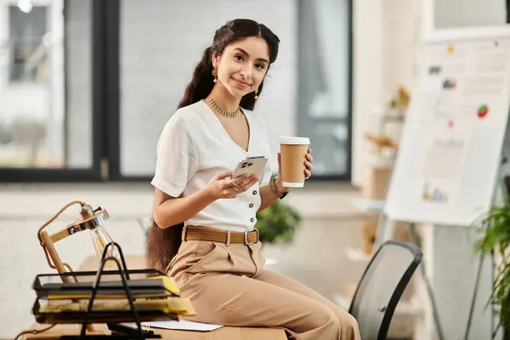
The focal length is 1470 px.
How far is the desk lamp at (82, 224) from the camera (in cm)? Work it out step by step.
Opposite edges: (40, 246), (109, 215)
Physical size ≈ 21.5 cm
Size in pixels = sqrt((109 - 40)^2 + (246 - 215)^2) = 76 px
Depth = focal length * physical size / size in pixels = 1470 * 21.5 / 76 = 415.9 cm
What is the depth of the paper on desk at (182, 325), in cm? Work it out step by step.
Opposite edges: (142, 322), (222, 327)
Physical size ≈ 24.0 cm
Size in pixels = sqrt((222 - 142)^2 + (327 - 322)^2) = 80 px
Depth = focal length * physical size / size in pixels = 1470 * 24.0 / 80 = 441.0 cm
